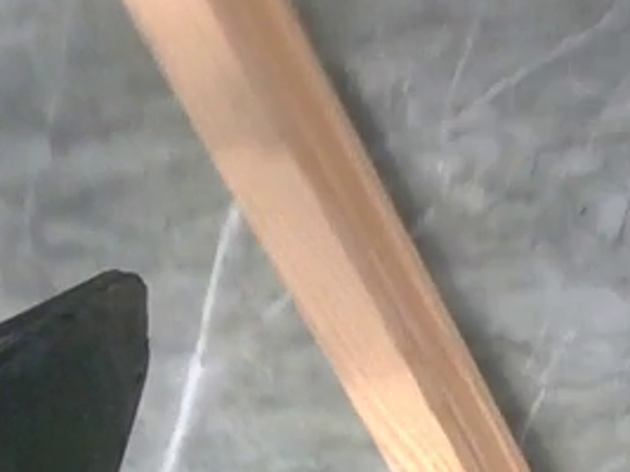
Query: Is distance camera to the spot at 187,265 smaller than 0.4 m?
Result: Yes
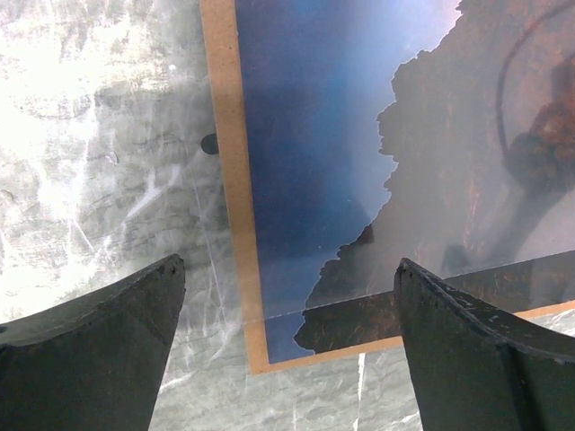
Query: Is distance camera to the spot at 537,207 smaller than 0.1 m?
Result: No
